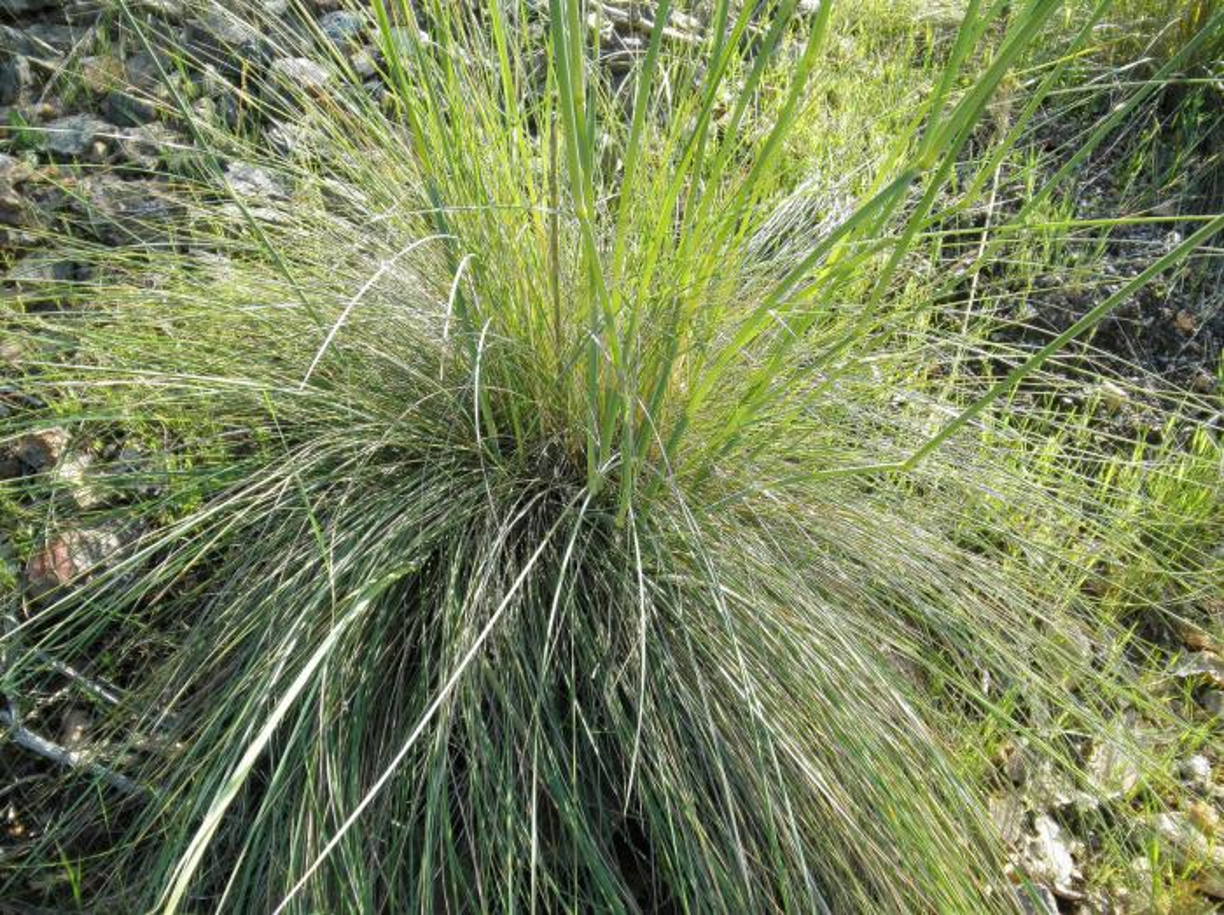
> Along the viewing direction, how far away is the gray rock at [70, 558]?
Looks like 1065 millimetres.
